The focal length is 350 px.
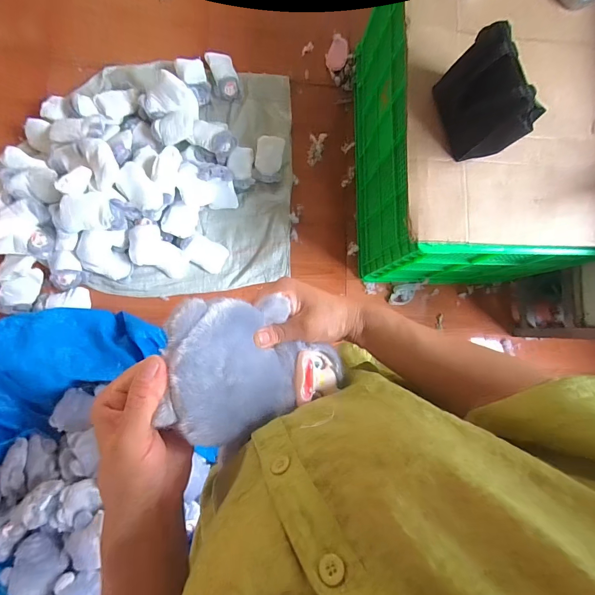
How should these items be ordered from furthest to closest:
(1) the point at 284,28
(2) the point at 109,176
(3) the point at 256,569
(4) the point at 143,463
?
1. (1) the point at 284,28
2. (2) the point at 109,176
3. (4) the point at 143,463
4. (3) the point at 256,569

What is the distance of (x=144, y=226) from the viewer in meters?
1.246

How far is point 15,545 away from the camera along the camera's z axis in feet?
3.548

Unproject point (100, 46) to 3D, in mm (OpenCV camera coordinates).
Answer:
(-751, -959, 1333)

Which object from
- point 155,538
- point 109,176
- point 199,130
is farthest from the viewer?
point 199,130

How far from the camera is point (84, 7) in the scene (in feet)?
4.242

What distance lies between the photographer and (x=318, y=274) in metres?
1.461

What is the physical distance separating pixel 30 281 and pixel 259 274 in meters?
0.824

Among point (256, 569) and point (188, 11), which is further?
point (188, 11)

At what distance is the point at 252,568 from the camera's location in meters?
0.183

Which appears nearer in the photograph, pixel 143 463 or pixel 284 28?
pixel 143 463

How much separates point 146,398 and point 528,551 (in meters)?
0.220

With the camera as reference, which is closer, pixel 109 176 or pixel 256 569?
pixel 256 569

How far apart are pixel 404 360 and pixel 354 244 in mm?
1120

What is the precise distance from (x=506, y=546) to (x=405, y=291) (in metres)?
1.312

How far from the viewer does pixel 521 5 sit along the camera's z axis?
93.4 centimetres

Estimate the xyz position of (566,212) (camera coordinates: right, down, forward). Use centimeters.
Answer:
(72.1, -22.8, 93.7)

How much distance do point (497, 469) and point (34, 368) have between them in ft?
4.369

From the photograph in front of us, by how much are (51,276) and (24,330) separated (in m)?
0.262

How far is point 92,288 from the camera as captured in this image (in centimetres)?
133.1

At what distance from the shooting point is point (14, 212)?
1163 mm

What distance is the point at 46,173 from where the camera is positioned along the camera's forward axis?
1163 millimetres

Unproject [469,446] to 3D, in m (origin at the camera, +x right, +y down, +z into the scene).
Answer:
(0.102, 0.088, 0.207)
